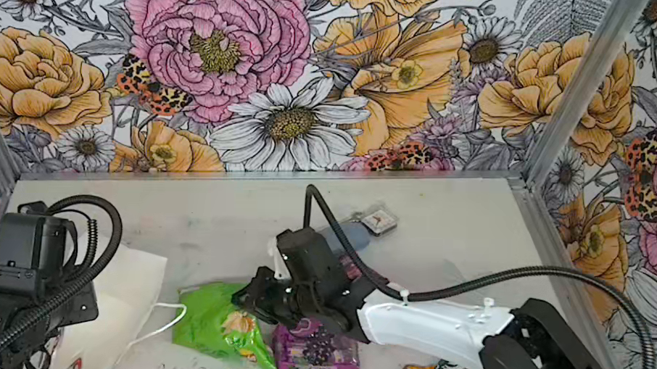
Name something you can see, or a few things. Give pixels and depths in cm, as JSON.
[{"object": "small white tag card", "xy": [378, 222], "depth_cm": 112.5}]
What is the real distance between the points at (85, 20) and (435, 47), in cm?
64.5
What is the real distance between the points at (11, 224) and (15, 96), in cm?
68.9
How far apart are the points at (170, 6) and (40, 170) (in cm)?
50.8
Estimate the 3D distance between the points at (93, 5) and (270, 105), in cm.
38.1
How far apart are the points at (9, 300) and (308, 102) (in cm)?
80.1
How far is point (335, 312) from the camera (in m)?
0.692
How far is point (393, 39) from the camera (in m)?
1.023
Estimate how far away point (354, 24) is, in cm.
99.6
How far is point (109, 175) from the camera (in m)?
1.268
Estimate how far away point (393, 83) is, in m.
1.094
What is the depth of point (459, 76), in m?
1.086
